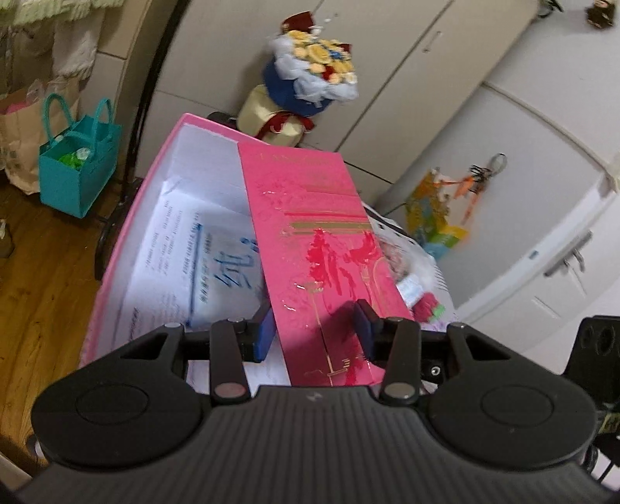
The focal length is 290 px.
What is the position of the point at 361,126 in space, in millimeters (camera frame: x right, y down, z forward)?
(184, -423, 1021)

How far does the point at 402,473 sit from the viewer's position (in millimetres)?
35

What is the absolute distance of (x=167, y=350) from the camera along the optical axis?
0.07m

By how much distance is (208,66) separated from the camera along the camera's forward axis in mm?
742

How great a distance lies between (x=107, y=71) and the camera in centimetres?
72.3

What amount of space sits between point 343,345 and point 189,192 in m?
0.27

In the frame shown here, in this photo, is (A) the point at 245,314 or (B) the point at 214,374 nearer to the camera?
(B) the point at 214,374

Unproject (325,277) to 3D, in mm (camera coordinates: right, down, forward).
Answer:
(8, 22, 167)

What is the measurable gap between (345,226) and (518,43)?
52.34 inches

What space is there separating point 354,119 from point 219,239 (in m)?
0.85

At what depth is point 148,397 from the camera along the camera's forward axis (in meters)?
0.05

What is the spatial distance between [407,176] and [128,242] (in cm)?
123.1

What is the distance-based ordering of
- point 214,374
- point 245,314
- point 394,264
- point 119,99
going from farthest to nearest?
point 119,99, point 394,264, point 245,314, point 214,374

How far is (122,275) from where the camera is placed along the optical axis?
0.17m

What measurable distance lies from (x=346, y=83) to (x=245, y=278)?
587 mm

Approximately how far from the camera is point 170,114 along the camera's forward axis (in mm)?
831

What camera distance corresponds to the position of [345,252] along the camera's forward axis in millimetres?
179

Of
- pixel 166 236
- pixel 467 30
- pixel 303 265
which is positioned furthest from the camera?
pixel 467 30

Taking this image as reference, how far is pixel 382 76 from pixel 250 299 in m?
0.92

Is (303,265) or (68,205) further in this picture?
(68,205)

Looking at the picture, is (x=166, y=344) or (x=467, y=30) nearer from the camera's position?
(x=166, y=344)

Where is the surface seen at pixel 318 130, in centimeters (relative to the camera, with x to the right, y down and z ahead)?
(2.2, -39.6, 100.8)

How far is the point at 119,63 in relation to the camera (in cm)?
71.8
